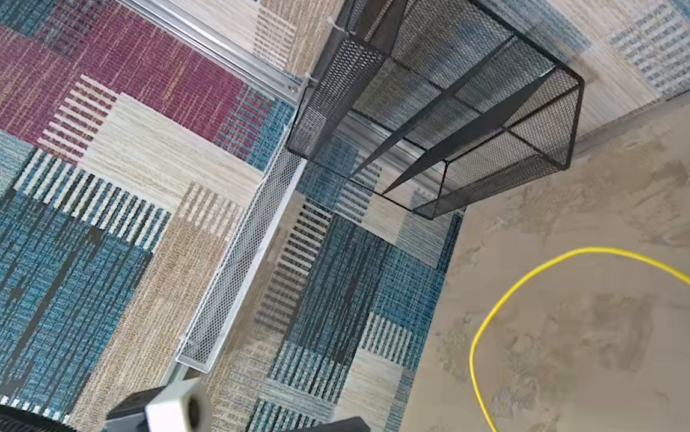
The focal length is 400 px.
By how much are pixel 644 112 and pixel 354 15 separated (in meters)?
0.397

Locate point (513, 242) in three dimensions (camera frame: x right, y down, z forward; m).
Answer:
(0.275, 0.043, 0.637)

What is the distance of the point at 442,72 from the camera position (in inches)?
25.46

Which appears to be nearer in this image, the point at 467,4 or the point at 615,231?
the point at 615,231

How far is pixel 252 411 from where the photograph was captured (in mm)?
704

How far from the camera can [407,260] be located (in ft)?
2.804

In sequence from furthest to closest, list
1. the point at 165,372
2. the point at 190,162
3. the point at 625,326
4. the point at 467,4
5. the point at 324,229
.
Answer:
the point at 324,229, the point at 190,162, the point at 165,372, the point at 467,4, the point at 625,326

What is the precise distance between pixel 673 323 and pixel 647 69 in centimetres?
30.4

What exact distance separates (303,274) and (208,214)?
197 mm

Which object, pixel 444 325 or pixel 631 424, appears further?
pixel 444 325

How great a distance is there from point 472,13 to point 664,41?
22.4cm

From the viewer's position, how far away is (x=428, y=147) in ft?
2.556

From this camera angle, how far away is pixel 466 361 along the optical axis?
606 mm

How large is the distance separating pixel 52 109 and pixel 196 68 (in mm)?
235

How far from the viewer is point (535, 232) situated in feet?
1.962

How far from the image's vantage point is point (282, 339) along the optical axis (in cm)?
74.5

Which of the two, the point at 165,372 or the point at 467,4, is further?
the point at 165,372

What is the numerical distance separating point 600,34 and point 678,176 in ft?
0.604

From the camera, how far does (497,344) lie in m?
0.558

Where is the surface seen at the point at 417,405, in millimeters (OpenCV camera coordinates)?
(129, 313, 677)

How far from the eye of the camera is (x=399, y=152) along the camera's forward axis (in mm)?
828

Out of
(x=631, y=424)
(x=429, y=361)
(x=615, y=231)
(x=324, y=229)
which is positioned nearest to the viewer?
(x=631, y=424)

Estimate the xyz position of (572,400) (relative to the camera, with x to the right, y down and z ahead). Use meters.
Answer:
(0.250, 0.189, 0.408)
